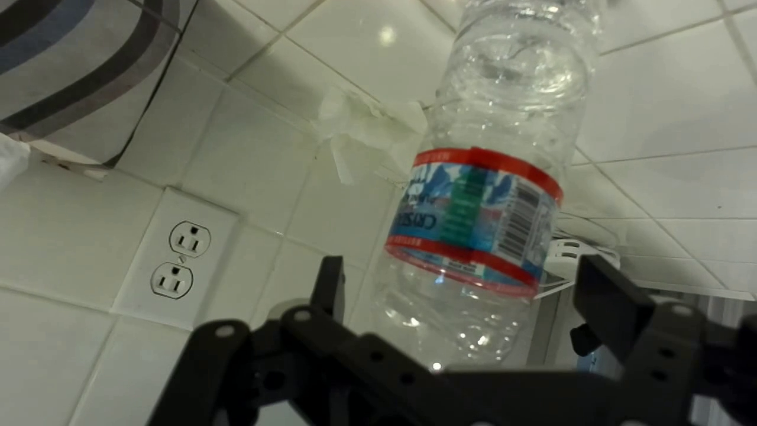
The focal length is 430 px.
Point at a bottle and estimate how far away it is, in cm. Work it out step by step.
Pixel: (458, 267)
Endpoints: (420, 152), (560, 199)
Size in the image = sqrt((560 - 420)^2 + (199 - 152)^2) = 148 px
True size ≈ 5.6 cm
Distance = focal length * true size / size in the image = 430 * 5.6 / 148 = 16.3 cm
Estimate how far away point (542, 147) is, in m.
0.162
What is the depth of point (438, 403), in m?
0.076
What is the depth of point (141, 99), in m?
0.266
